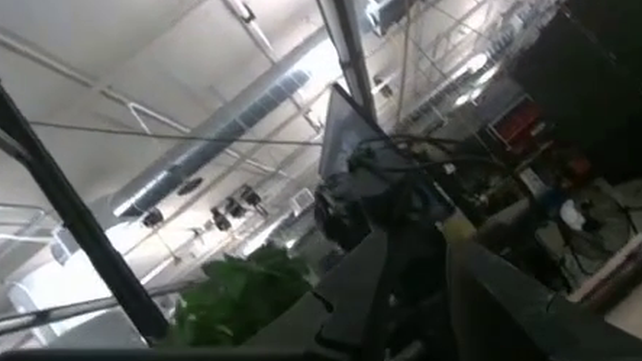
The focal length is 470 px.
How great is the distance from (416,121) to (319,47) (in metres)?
1.647

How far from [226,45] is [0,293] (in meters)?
2.839

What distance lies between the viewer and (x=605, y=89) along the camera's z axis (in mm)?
3932

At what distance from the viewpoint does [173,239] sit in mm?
5140

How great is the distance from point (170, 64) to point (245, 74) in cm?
76.2

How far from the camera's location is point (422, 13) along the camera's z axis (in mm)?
4549

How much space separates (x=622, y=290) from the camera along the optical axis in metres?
0.691

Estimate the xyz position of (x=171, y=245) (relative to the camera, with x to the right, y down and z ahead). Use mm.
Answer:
(-1531, 675, 5116)

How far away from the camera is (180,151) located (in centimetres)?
420.0

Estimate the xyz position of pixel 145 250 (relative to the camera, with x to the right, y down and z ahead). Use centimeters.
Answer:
(-177.0, 70.7, 505.2)

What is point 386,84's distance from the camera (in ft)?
16.481

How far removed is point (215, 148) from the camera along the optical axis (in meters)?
4.267

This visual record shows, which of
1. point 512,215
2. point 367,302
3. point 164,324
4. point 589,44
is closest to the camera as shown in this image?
point 367,302

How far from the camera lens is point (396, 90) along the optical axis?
198.95 inches

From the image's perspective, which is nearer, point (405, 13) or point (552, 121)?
point (405, 13)

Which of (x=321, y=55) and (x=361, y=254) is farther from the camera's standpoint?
(x=321, y=55)

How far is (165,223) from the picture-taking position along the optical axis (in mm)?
5054

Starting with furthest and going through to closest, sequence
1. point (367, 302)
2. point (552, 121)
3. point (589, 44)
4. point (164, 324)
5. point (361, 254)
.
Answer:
point (552, 121) → point (589, 44) → point (164, 324) → point (361, 254) → point (367, 302)

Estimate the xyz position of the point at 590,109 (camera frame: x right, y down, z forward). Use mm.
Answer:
(2484, -655, 4067)

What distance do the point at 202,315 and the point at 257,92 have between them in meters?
3.676

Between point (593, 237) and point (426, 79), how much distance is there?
2432 millimetres

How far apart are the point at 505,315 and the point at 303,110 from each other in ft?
16.302

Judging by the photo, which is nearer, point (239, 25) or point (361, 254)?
point (361, 254)
